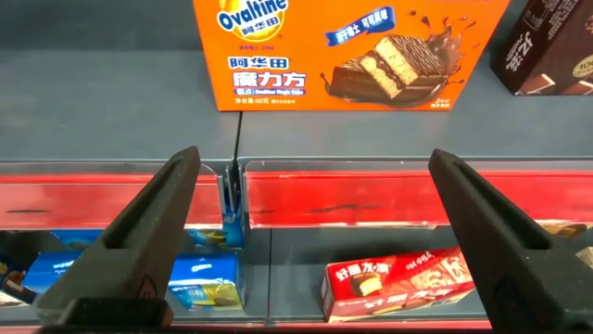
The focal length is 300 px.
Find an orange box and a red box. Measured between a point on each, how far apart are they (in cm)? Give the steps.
Orange box: pixel (306, 55), depth ≈ 18.3 cm
Red box: pixel (375, 287), depth ≈ 41.7 cm
Gap across the image ≈ 25.6 cm
Depth gap = 41.7 - 18.3 = 23.4 cm
Total distance = √(gap across the image² + depth gap²) = √(25.6² + 23.4²) = 34.7 cm
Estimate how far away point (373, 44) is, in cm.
17.9
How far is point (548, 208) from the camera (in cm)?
19.7
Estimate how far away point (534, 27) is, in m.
0.208
